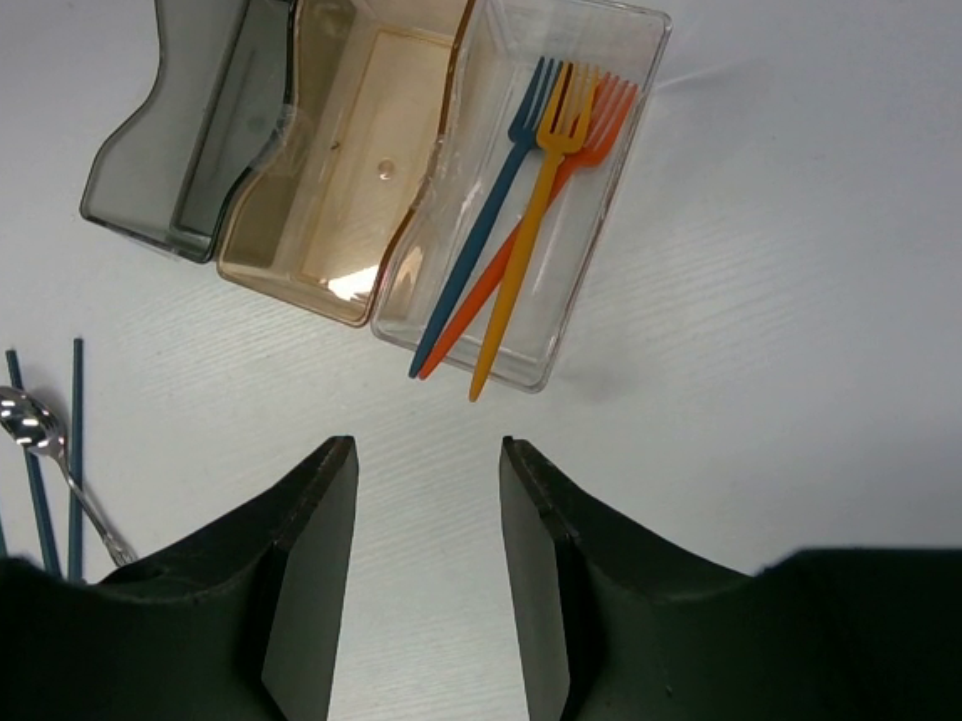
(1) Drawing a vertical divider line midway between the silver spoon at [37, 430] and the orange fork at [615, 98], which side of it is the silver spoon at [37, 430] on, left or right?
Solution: Left.
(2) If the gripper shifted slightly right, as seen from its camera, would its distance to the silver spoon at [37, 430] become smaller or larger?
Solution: Larger.
